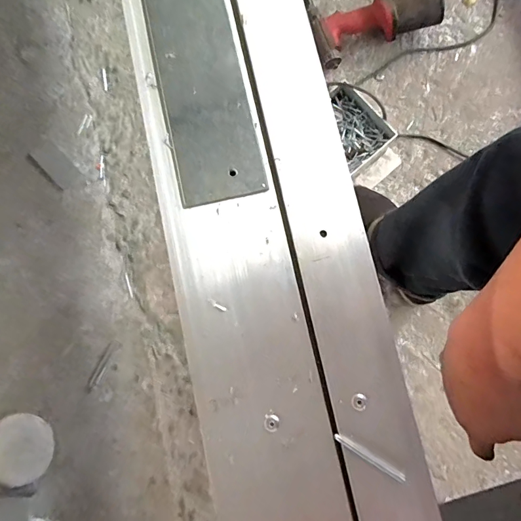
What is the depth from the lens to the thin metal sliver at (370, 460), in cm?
25.8
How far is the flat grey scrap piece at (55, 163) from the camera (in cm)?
83.7
